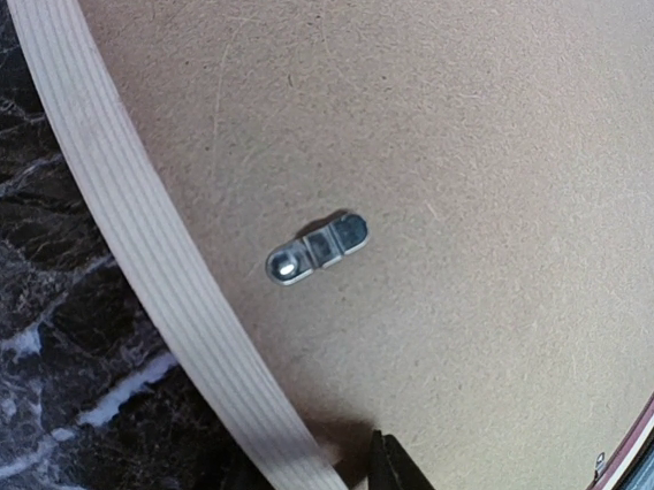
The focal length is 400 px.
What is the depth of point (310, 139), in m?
0.094
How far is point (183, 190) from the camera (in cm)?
8.5
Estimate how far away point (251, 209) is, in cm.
9.0
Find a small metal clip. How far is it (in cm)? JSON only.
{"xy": [319, 249], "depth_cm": 9.5}
